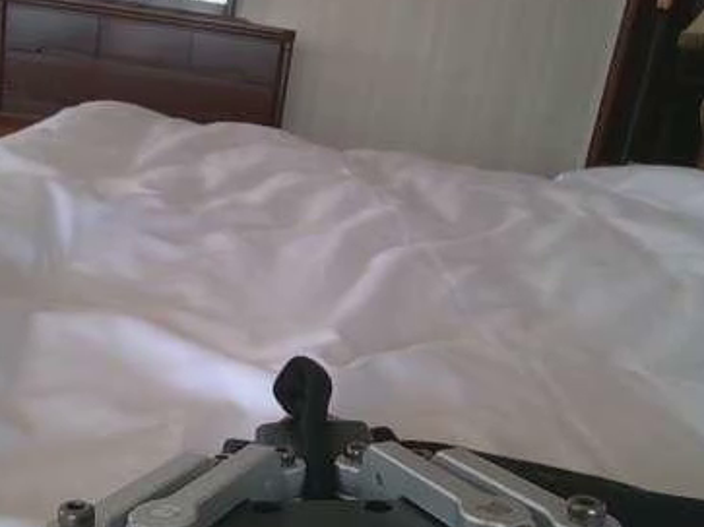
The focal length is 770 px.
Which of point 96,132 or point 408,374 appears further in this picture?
point 96,132

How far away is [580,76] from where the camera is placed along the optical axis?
3.79 meters

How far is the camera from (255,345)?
486 mm

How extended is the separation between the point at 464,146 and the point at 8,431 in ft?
11.73

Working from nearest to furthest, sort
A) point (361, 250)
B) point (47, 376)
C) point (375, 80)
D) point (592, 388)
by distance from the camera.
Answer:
1. point (47, 376)
2. point (592, 388)
3. point (361, 250)
4. point (375, 80)

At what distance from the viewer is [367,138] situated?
3665 millimetres

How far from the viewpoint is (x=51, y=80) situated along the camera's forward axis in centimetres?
285.2

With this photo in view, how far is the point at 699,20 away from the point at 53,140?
2.22 meters

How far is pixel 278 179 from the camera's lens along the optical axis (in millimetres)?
998

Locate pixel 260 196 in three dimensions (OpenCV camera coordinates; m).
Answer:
(-0.105, -0.077, 0.874)

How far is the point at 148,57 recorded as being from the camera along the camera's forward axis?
2904mm

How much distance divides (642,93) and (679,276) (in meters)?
3.14

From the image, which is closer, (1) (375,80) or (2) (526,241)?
(2) (526,241)

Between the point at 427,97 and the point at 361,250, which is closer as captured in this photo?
the point at 361,250

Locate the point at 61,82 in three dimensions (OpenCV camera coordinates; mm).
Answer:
(-1129, -707, 2861)

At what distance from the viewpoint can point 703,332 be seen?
2.155ft

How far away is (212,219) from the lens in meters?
0.72

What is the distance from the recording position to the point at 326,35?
11.482ft

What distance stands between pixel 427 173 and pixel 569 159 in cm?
280.4

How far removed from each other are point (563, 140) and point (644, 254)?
304.6cm

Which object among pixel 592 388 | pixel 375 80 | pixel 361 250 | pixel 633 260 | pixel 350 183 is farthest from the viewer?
pixel 375 80

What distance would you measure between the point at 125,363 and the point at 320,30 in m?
3.29

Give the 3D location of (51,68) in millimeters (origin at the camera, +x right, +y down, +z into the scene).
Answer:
(-1161, -756, 2841)
